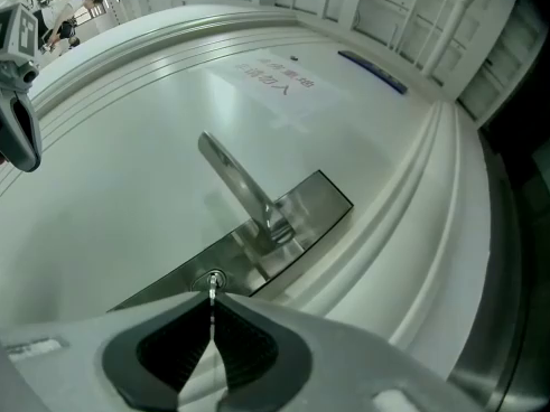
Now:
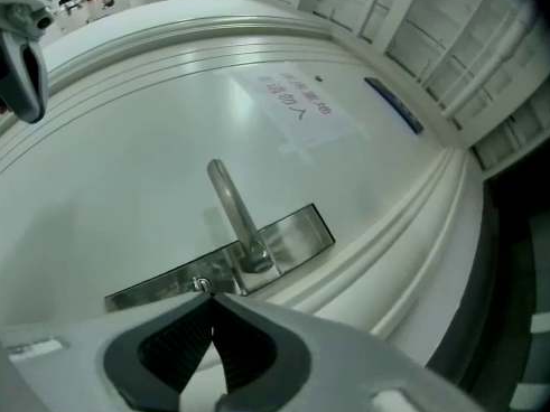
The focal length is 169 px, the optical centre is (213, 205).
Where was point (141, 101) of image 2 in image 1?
[123, 108]
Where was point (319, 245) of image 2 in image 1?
[338, 212]
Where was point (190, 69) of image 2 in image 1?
[167, 72]
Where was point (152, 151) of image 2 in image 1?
[140, 150]
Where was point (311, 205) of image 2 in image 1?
[319, 172]
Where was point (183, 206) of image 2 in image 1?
[180, 197]
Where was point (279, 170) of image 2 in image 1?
[276, 144]
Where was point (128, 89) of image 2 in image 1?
[108, 100]
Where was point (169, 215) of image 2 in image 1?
[167, 209]
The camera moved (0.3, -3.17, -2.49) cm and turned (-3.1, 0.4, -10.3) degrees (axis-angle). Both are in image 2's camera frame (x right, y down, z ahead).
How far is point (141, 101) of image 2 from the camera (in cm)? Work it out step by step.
Same point in image 1: (123, 108)
Lens distortion: too large to triangulate
Depth: about 34.3 cm
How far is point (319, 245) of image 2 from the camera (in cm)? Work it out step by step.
Same point in image 1: (338, 212)
Lens distortion: too large to triangulate
Depth: about 21.0 cm
